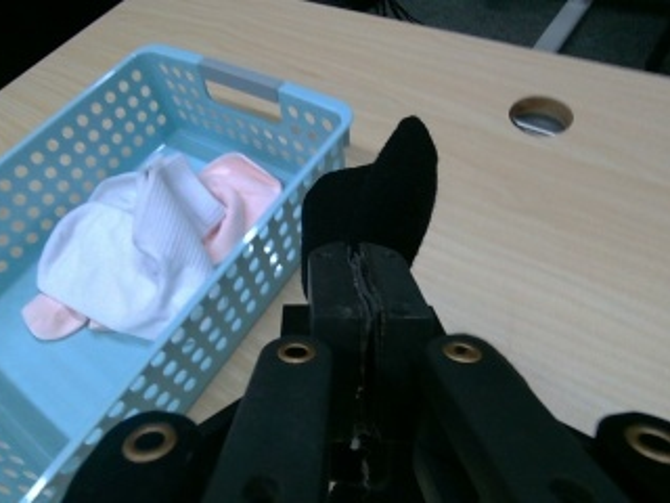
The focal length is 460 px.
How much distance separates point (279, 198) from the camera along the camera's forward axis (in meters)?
0.259

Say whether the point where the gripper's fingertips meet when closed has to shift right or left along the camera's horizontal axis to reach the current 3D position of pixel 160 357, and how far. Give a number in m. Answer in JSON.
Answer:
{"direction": "left", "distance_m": 0.091}

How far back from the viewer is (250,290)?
0.906ft

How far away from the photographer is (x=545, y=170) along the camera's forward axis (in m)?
0.353

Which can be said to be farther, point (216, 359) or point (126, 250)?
point (126, 250)

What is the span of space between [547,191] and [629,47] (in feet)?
4.404

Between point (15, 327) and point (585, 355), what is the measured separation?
389 mm

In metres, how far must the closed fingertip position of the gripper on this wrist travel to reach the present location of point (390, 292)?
0.029

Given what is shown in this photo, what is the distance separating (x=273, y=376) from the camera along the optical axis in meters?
0.065

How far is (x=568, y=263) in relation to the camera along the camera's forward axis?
0.309 metres

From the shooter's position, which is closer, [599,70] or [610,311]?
[610,311]

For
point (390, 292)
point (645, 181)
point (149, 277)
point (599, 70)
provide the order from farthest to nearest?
1. point (599, 70)
2. point (645, 181)
3. point (149, 277)
4. point (390, 292)

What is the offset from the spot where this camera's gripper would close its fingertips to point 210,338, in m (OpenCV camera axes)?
(-0.076, 0.044, 0.149)

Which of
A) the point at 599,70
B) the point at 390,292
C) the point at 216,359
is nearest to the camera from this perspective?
the point at 390,292

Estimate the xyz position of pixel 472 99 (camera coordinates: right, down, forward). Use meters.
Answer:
(0.120, -0.133, 0.405)

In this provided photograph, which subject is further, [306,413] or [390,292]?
[390,292]

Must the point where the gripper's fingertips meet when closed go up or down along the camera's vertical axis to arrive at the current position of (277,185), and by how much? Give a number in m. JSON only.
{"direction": "up", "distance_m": 0.059}

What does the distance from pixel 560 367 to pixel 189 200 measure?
273 millimetres

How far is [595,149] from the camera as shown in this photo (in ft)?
1.175

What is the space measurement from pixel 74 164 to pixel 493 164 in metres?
0.332

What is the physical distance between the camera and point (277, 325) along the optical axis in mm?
306

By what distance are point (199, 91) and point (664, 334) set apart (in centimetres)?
36.5

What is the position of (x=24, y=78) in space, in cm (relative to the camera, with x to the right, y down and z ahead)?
(-37.2, -20.7, 52.1)

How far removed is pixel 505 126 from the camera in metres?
0.383

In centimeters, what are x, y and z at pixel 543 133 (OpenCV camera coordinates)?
(16.8, -9.5, 37.5)

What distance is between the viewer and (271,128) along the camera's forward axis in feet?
1.142

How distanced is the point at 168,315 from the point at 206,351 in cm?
6.1
